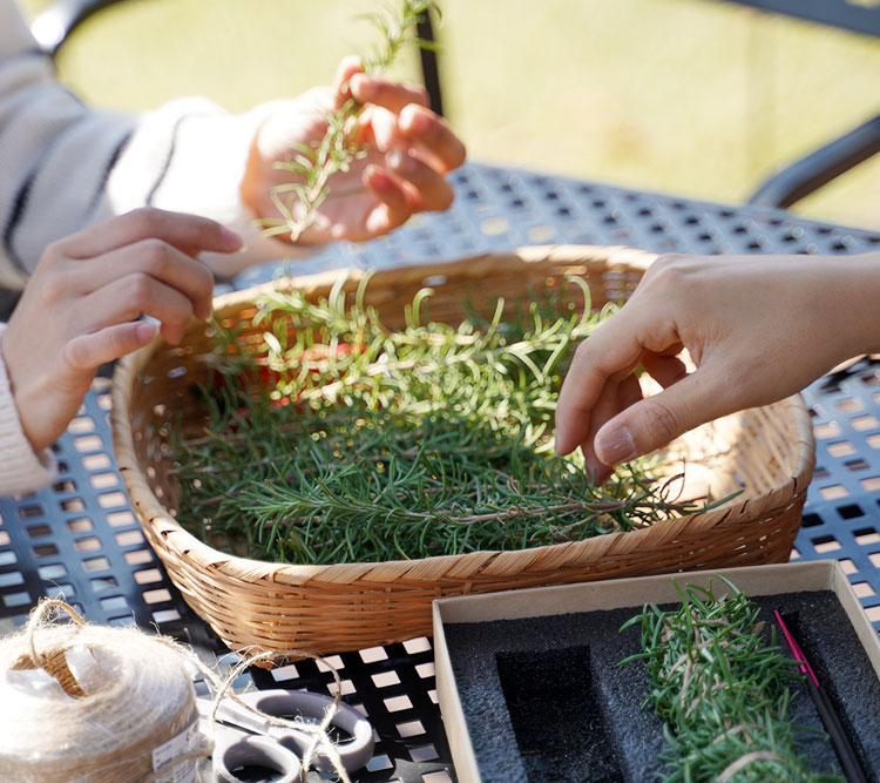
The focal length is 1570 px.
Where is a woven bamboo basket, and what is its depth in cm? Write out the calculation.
Pixel: (413, 584)
Endpoints: (132, 494), (812, 461)
Apparent span = √((812 - 132)² + (494 - 461)²) = 681 px
Real span ≈ 34.0 cm
Depth = focal length · real span / apparent span = 1570 · 34.0 / 681 = 78.4 cm
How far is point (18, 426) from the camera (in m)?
0.89
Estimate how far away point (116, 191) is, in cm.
108.4
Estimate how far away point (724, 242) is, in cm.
109.4
